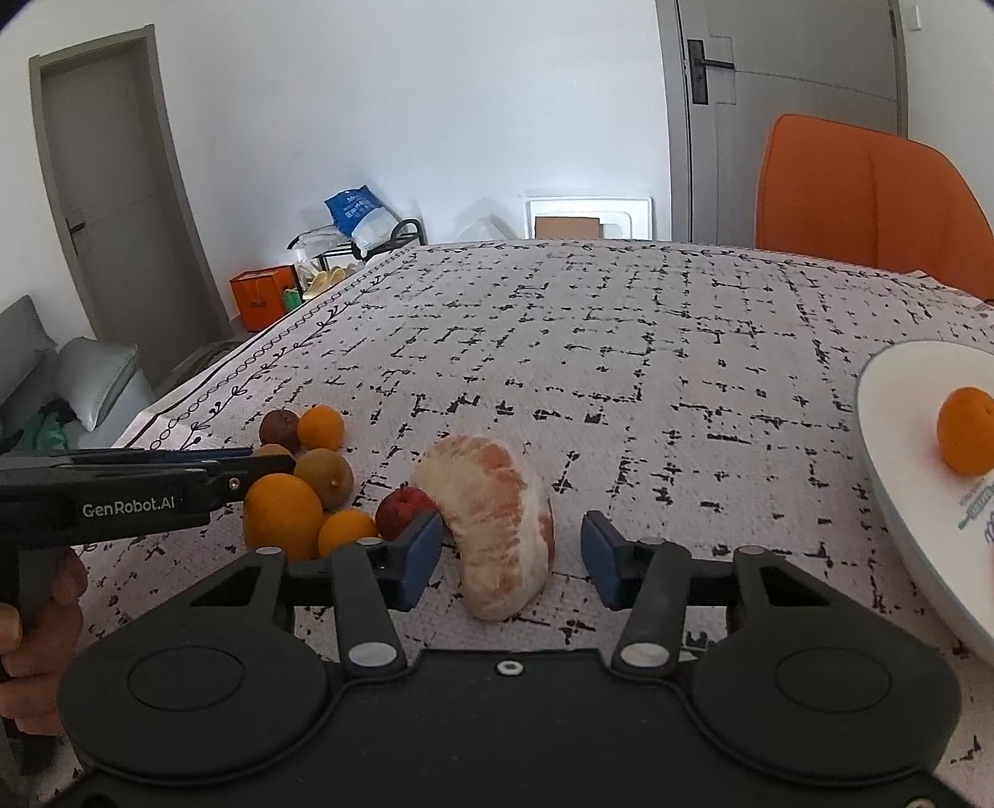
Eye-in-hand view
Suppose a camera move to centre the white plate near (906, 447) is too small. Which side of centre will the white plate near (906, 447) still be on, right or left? right
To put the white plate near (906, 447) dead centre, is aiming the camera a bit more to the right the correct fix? yes
